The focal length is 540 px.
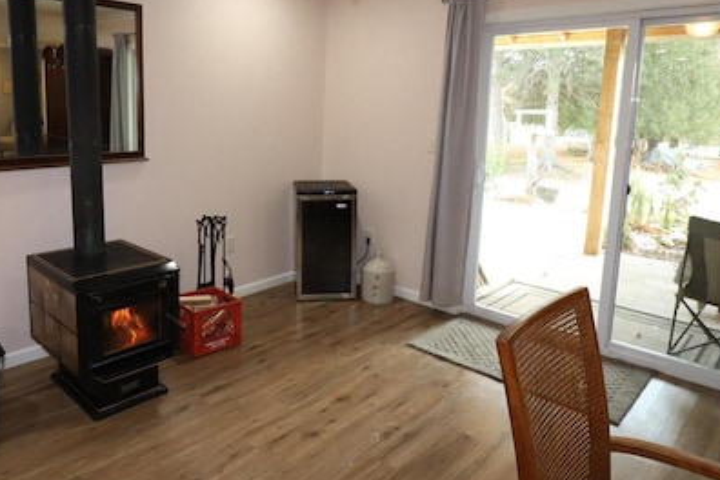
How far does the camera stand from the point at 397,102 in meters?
4.16

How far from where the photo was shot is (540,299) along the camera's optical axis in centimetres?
438

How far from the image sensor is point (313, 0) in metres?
4.23

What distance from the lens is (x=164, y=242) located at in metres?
3.54

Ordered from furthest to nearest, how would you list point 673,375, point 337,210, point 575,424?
point 337,210, point 673,375, point 575,424

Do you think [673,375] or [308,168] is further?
[308,168]

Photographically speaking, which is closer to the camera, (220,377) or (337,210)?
(220,377)

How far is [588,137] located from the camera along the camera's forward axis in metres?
3.70

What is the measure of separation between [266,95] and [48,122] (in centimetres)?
173

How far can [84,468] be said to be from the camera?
2221mm

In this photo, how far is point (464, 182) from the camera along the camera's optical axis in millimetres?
3899

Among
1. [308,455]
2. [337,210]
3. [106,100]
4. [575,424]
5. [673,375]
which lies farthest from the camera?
[337,210]

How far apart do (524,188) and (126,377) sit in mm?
2905

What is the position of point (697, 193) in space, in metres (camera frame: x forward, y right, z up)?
(3.36, 1.87, 0.28)

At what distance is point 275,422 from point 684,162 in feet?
8.80

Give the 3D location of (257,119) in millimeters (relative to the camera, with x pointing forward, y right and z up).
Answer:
(4008, -799, 932)

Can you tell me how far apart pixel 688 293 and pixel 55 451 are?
352 cm

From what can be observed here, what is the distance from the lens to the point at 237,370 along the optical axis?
3.13 meters

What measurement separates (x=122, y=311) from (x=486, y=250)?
8.83 feet

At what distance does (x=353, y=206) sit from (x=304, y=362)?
1.35 m

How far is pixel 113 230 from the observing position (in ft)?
10.5

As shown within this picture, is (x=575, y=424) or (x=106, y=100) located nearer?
(x=575, y=424)

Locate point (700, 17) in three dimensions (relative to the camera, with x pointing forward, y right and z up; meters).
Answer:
(3.08, 1.79, 1.20)
